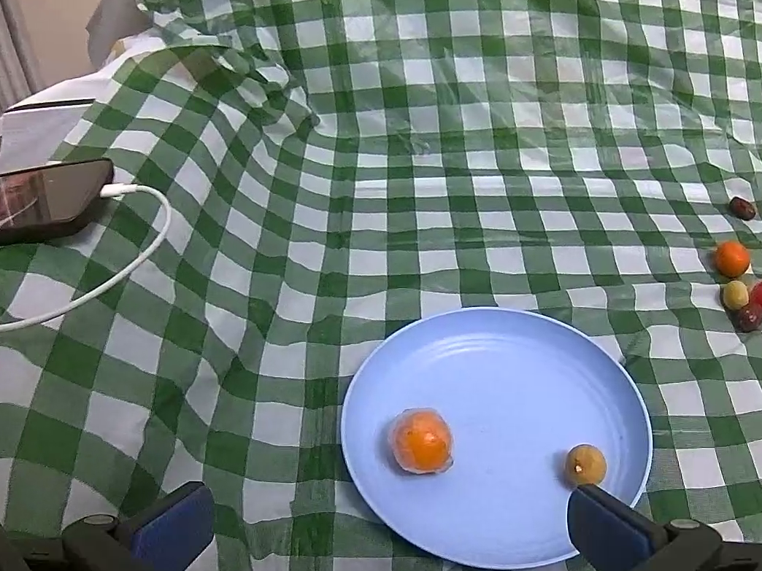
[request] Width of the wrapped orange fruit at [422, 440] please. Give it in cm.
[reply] Something like 3.8 centimetres.
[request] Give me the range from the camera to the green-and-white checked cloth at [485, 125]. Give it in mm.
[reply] The depth is 576 millimetres.
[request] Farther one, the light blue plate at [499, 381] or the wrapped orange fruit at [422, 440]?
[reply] The light blue plate, it's more distant.
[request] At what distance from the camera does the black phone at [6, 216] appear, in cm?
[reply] The black phone at [6, 216] sits about 26.3 centimetres away.
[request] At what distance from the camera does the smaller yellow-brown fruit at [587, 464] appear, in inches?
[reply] Estimated at 12.1 inches.
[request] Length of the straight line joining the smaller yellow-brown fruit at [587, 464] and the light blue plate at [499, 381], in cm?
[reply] It's about 9.3 centimetres.
